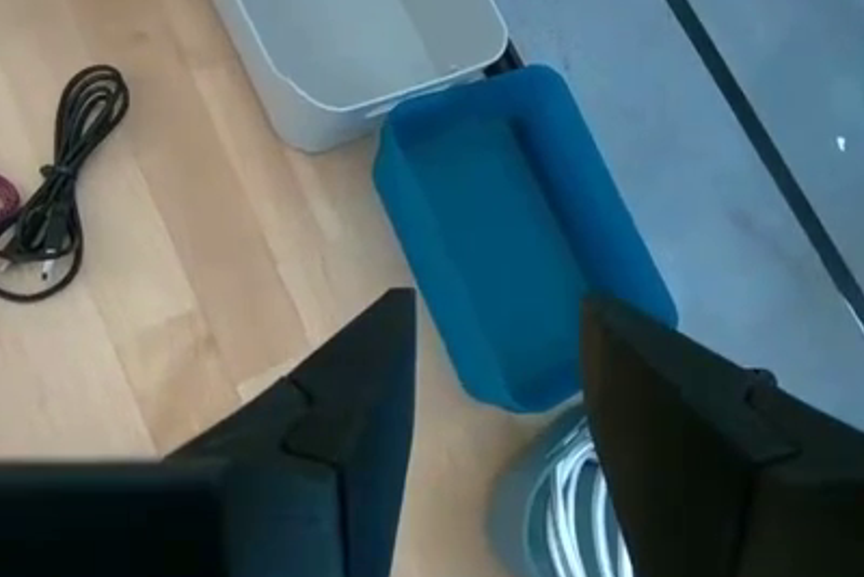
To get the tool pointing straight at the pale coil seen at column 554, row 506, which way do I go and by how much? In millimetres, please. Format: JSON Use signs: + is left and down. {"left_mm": -46, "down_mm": 200}
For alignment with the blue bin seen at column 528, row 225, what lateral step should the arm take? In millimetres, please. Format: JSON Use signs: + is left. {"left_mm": -50}
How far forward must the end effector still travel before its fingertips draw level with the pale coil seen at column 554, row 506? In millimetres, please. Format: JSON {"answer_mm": 167}
